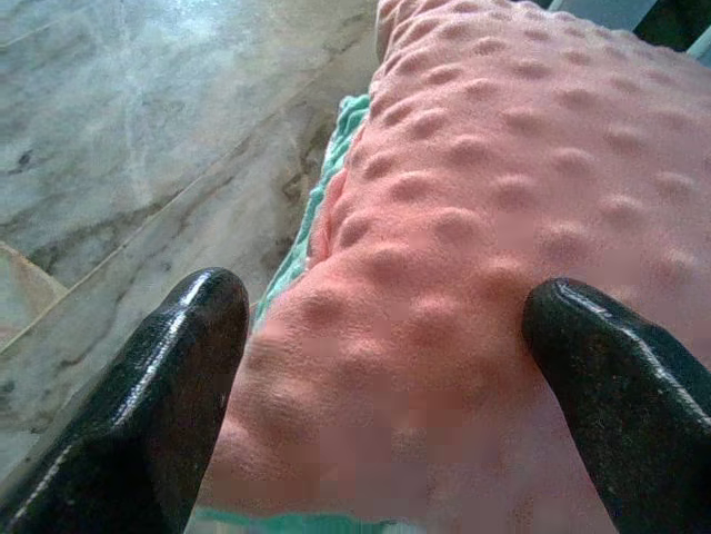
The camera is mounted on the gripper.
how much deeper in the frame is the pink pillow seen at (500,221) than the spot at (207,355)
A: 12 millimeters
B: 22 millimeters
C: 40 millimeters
C
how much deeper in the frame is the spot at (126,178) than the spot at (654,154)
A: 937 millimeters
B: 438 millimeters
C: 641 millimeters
B
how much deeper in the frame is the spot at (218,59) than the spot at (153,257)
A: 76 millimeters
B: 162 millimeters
B
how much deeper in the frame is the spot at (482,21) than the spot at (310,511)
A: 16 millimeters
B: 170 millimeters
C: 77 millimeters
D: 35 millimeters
C
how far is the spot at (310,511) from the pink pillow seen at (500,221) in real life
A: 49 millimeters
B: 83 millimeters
B
